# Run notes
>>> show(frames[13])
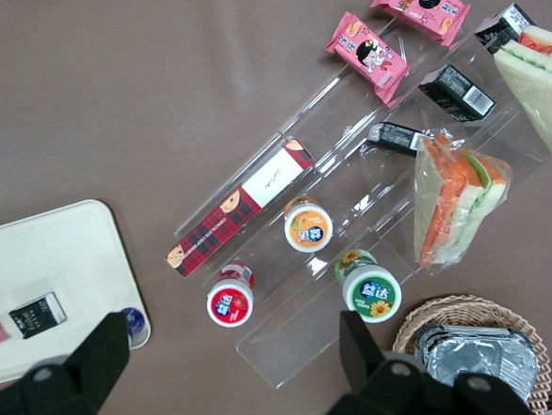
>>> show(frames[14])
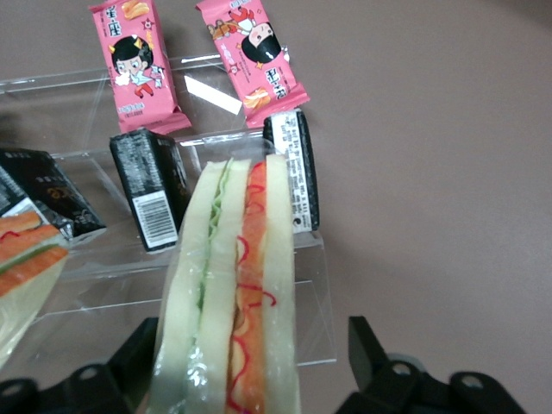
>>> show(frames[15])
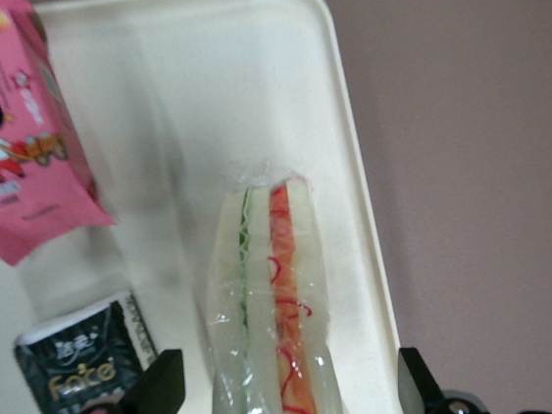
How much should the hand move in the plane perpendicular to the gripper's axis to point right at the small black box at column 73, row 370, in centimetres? left 11.2, then down 2.4
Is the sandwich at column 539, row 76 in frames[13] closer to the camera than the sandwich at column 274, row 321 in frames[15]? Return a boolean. false
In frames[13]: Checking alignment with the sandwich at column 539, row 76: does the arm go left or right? right
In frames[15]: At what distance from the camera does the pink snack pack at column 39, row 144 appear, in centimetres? 17.5
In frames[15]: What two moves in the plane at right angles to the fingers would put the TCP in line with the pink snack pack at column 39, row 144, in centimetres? left 12.1, then up 8.7
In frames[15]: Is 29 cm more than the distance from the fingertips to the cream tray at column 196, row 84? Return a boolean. true
